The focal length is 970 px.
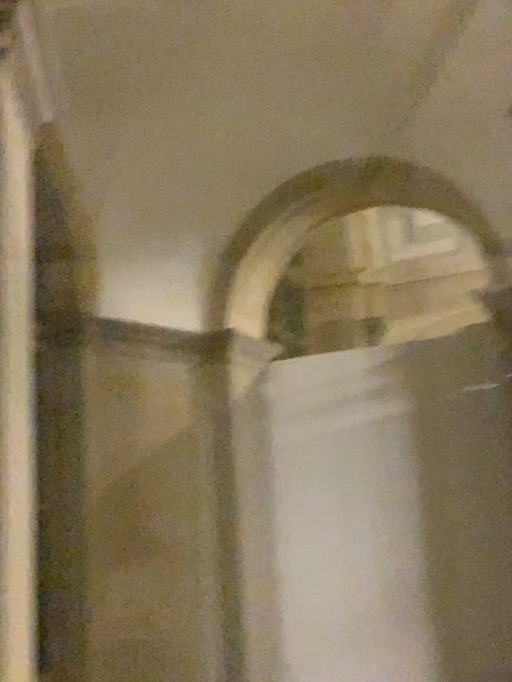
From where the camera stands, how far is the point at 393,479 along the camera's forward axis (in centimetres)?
179

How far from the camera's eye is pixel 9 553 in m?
1.92

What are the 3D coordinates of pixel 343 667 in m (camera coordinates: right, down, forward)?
(0.15, 0.57, 1.69)

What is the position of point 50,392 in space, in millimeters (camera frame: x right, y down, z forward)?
(-487, 125, 2347)

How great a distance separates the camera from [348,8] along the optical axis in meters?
4.74

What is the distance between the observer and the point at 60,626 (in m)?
1.76

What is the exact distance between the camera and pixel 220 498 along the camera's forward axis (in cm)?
176

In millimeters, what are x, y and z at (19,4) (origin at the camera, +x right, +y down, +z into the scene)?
(-603, -859, 2525)

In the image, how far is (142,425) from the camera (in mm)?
1778

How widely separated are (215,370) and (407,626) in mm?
578

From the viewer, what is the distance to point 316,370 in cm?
182

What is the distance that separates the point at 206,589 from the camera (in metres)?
1.73

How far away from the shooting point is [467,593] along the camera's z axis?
173cm
